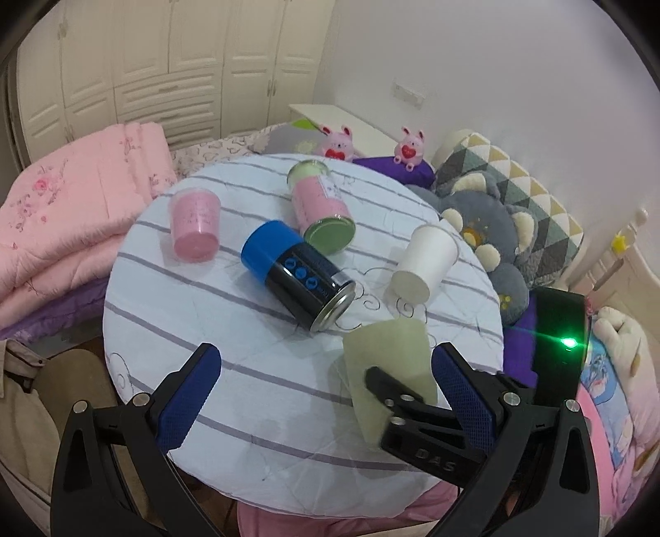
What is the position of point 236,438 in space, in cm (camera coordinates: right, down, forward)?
(-7.3, 13.8, 17.0)

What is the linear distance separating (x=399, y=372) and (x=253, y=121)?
2072mm

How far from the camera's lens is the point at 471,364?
0.839ft

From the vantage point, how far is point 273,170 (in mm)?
421

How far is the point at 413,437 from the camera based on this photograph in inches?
3.83

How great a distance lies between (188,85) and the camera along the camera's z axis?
3.899 feet

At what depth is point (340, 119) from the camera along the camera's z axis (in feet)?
4.599

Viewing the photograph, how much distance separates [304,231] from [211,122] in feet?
5.913

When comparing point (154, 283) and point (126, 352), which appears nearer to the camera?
point (126, 352)

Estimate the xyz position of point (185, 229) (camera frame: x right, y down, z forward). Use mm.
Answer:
(-146, -44, 238)

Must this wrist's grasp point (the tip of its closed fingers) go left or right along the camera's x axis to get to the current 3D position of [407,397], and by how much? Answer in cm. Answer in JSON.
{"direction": "right", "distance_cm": 5.1}

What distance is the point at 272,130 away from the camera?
4.059 ft

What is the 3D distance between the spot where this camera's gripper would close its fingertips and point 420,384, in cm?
9.5

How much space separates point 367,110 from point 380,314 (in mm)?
1592

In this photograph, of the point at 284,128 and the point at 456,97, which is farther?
the point at 284,128

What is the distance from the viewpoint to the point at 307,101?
1.798 m

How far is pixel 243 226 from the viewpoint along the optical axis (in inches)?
12.68

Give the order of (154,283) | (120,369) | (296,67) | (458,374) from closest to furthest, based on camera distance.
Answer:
1. (458,374)
2. (120,369)
3. (154,283)
4. (296,67)

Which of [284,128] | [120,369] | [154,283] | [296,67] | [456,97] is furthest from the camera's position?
[296,67]

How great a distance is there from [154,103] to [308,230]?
1.765 metres

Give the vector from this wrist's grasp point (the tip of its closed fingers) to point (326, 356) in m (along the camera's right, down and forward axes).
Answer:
(0.003, 0.047, 0.107)

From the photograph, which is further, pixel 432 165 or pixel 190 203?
pixel 432 165

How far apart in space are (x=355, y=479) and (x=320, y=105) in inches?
75.99

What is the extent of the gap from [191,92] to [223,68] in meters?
0.276

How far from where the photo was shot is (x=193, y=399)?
80 mm

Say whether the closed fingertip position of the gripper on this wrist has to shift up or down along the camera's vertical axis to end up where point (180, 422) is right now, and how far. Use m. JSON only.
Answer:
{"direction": "down", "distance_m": 0.018}

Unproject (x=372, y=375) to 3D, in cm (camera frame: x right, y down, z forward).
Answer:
(3.4, 7.2, 16.6)
